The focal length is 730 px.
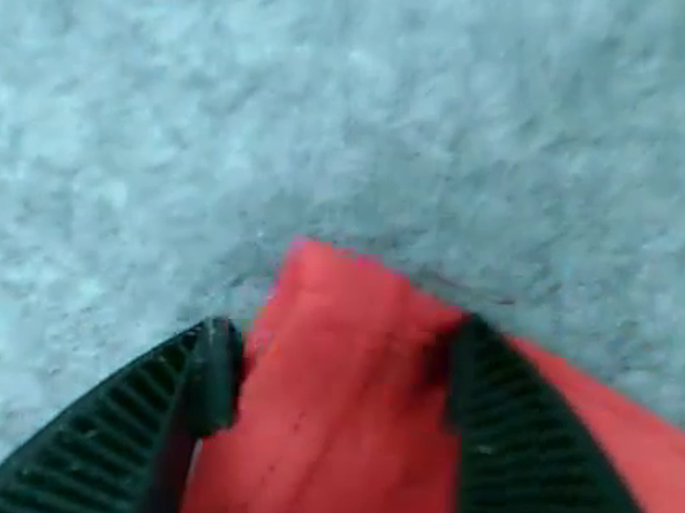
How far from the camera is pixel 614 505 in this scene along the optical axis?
9.2 cm

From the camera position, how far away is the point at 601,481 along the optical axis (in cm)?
9.6

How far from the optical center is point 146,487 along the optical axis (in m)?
0.093

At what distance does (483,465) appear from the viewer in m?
0.098

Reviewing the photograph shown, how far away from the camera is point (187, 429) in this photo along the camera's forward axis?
0.114 metres

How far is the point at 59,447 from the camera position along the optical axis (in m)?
0.096

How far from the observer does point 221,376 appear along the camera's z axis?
0.120 m

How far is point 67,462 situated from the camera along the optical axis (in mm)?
94

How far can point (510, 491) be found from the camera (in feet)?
0.308
